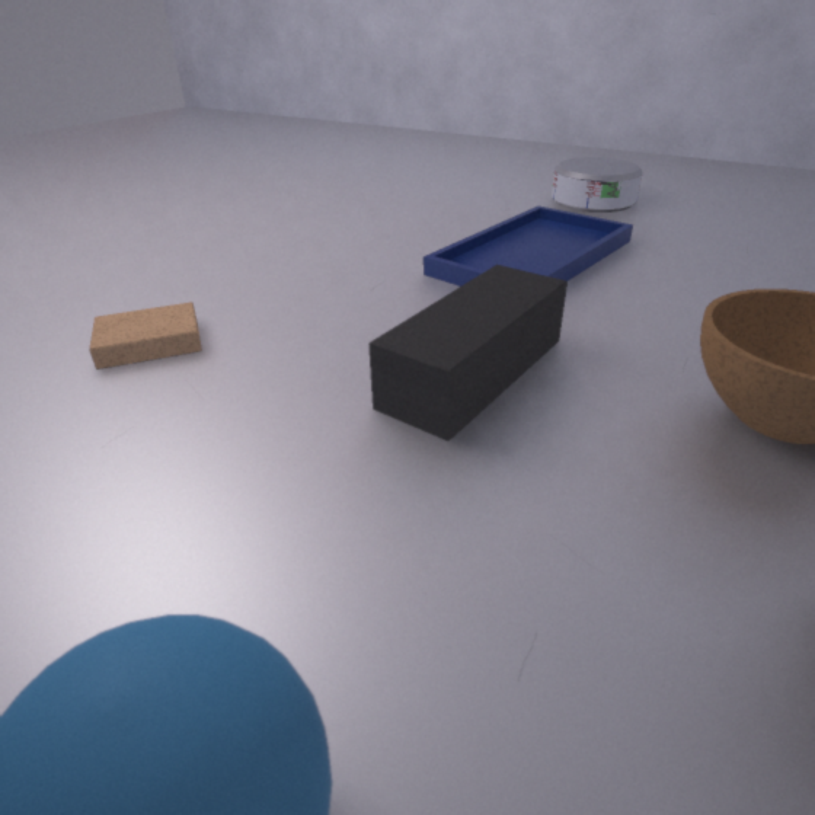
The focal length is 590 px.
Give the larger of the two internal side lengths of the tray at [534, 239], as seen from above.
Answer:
0.157 meters
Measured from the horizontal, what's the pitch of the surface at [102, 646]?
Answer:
26 deg
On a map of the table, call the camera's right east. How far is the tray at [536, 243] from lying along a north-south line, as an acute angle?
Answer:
41 deg
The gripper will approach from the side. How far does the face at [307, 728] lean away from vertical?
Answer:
25 deg
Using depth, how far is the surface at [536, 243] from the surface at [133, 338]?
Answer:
0.321 meters
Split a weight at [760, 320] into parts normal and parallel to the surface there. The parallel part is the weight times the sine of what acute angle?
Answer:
73 deg
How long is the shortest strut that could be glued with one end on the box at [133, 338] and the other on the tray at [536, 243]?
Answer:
0.170 meters
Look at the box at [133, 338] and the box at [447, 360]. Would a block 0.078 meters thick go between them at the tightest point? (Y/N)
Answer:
Y
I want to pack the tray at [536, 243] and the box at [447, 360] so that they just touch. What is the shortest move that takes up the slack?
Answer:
0.034 meters
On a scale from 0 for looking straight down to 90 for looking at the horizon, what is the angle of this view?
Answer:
55 deg
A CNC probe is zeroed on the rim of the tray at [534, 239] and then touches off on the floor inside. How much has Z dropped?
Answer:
0.009 meters
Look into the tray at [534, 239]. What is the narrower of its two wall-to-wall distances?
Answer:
0.081 meters
